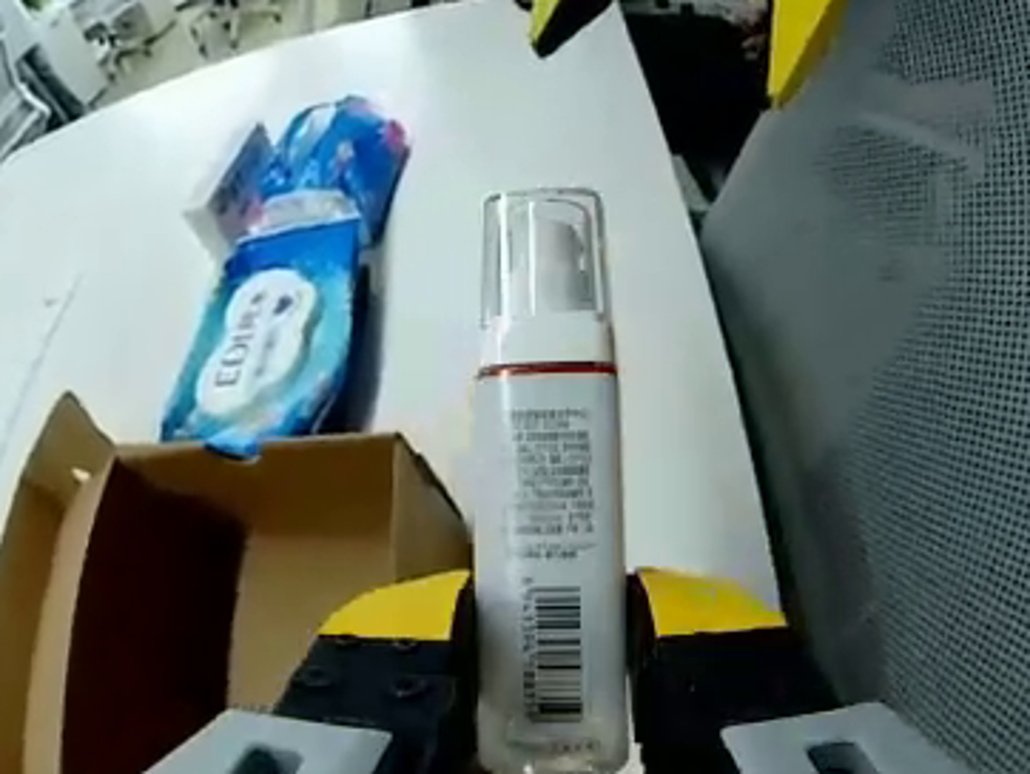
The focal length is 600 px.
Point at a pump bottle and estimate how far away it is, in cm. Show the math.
Pixel: (547, 490)
Edges: (469, 489), (620, 483)
Size in pixels = sqrt((620 - 469)**2 + (489 - 483)**2) = 151 px
True size ~ 2.8 cm
Distance from the camera = focal length * true size / size in pixels = 600 * 2.8 / 151 = 11.1 cm
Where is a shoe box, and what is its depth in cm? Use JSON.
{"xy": [169, 630], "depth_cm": 21.5}
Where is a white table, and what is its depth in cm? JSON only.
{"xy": [49, 303], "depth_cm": 44.6}
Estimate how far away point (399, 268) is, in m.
0.40
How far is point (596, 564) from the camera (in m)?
0.10
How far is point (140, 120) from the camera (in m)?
0.69
